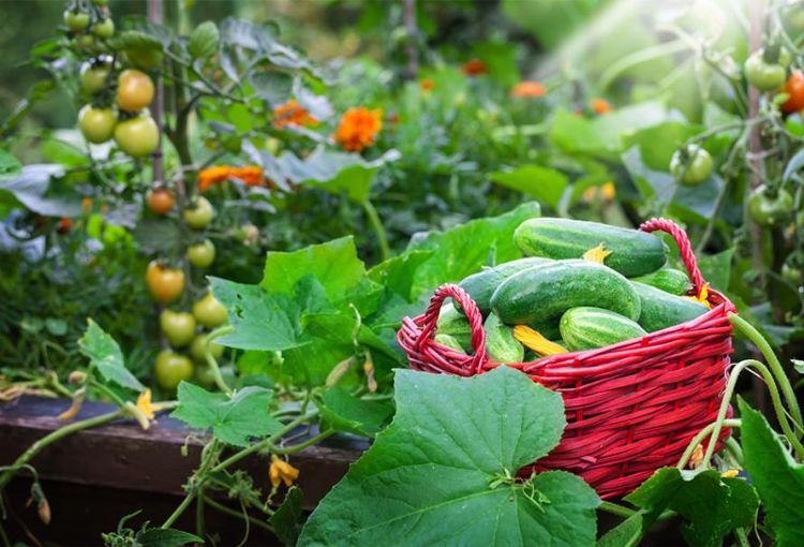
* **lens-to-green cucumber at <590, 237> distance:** 1232 millimetres
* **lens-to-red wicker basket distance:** 1119 millimetres
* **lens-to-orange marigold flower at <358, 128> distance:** 1931 millimetres
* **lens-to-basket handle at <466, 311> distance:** 1137 millimetres
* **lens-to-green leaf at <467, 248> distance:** 1432 millimetres
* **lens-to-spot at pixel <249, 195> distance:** 1711 millimetres
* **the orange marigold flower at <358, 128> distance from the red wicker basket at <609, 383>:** 880 millimetres
